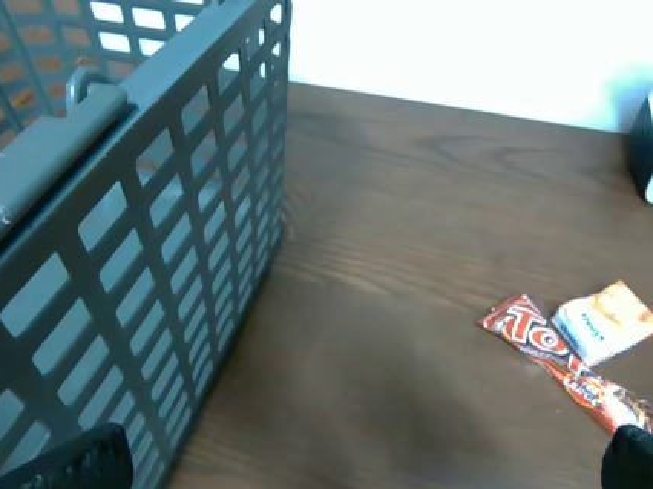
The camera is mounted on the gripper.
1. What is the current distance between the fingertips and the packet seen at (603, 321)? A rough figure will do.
Approximately 367mm.
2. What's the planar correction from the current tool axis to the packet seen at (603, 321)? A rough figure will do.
Right 196mm / down 139mm.
